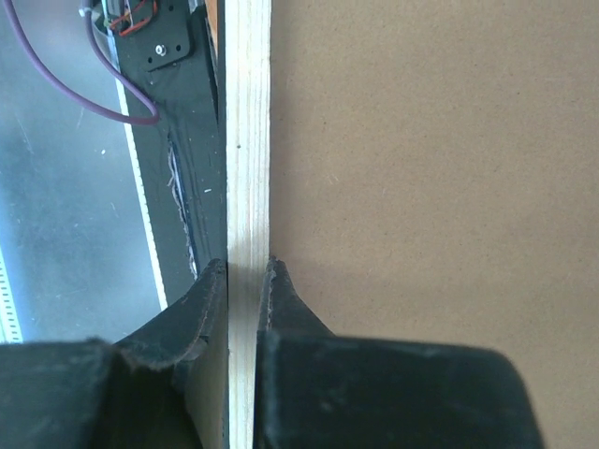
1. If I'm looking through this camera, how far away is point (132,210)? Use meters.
0.469 meters.
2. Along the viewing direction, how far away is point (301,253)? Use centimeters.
15.9 centimeters.
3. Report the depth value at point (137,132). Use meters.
0.444 meters.
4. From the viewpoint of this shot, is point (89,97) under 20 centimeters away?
No.
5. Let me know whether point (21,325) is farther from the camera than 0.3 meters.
Yes.
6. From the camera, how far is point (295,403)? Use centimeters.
3.1 centimeters.
